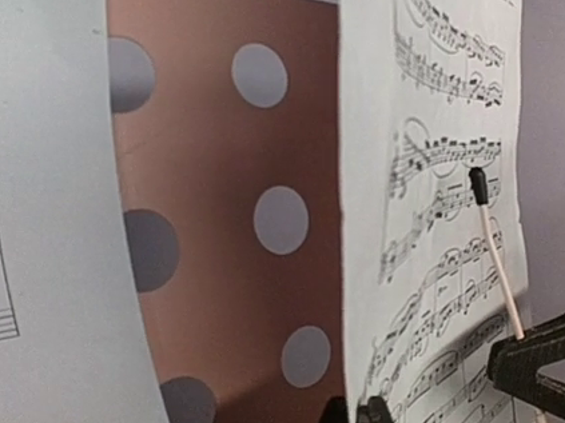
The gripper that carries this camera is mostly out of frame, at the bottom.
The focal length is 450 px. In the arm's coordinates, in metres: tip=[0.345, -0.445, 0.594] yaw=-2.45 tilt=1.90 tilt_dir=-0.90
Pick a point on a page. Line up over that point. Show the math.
Page: pixel (35, 387)
Going straight down, the gripper lands at: (355, 417)
Gap right in the picture ≈ -0.068 m
Gap up in the picture ≈ -0.019 m (measured parallel to the ground, though from here the point appears above the landing spot)
Picture right, in the arm's axes = (cos(yaw), sin(yaw)) = (cos(-2.45), sin(-2.45)) = (-0.770, -0.638)
Picture up, in the arm's axes = (-sin(yaw), cos(yaw)) = (0.638, -0.770)
Move = gap right × picture right + gap up × picture up = -0.068 × (-0.770, -0.638) + (-0.019) × (0.638, -0.770) = (0.040, 0.058) m
Goal = tip + move = (0.345, -0.445) + (0.040, 0.058) = (0.385, -0.387) m
Length of the move = √(0.040² + 0.058²) = 0.070 m
Lined up before the move (within 0.02 m)? 0.070 ≥ 0.02, so no
